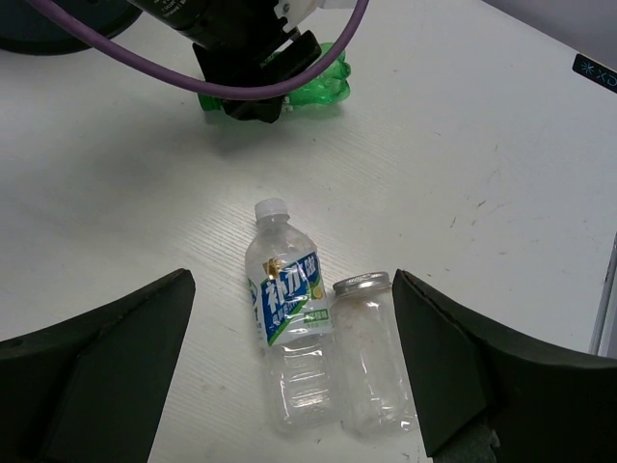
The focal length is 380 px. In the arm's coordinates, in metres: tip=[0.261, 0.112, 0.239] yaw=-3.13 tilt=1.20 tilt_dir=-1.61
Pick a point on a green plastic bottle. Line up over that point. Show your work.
Green plastic bottle: at (329, 89)
Spot straight below the gripper: (276, 318)
Gap right in the picture ≈ 0.047 m
Gap up in the picture ≈ 0.231 m
Picture right, in the arm's axes = (cos(yaw), sin(yaw)) = (cos(-3.13), sin(-3.13)) = (-1.000, -0.012)
Picture up, in the arm's axes = (-sin(yaw), cos(yaw)) = (0.012, -1.000)
Move = gap right × picture right + gap up × picture up = 0.047 × (-1.000, -0.012) + 0.231 × (0.012, -1.000) = (-0.044, -0.232) m
Goal = tip + move = (0.261, 0.112) + (-0.044, -0.232) = (0.217, -0.120) m
Distance to move = √((-0.044)² + (-0.232)²) = 0.236 m
Lined up before the move (within 0.02 m)? 0.236 ≥ 0.02, so no
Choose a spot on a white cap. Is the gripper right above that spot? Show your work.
White cap: at (273, 206)
Spot straight below the gripper: (276, 318)
Gap right in the picture ≈ -0.006 m
Gap up in the picture ≈ 0.102 m
Picture right, in the arm's axes = (cos(yaw), sin(yaw)) = (cos(-3.13), sin(-3.13)) = (-1.000, -0.012)
Picture up, in the arm's axes = (-sin(yaw), cos(yaw)) = (0.012, -1.000)
Move = gap right × picture right + gap up × picture up = -0.006 × (-1.000, -0.012) + 0.102 × (0.012, -1.000) = (0.007, -0.102) m
Goal = tip + move = (0.261, 0.112) + (0.007, -0.102) = (0.268, 0.010) m
Distance to move = √(0.007² + (-0.102)²) = 0.102 m
Lined up (within 0.02 m)? 0.102 ≥ 0.02, so no
